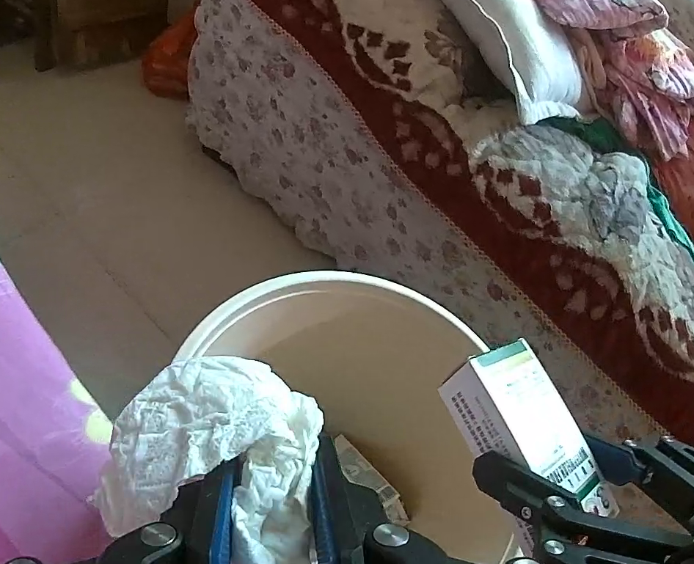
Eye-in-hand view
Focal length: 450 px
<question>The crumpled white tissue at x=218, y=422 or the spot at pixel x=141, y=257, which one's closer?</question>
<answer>the crumpled white tissue at x=218, y=422</answer>
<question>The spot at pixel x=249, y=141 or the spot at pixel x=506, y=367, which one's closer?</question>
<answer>the spot at pixel x=506, y=367</answer>
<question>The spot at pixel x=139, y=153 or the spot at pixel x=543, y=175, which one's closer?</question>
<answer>the spot at pixel x=543, y=175</answer>
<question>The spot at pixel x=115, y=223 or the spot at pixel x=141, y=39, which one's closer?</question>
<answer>the spot at pixel x=115, y=223</answer>
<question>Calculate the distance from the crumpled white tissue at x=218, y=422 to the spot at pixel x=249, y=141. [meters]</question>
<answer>0.76m</answer>
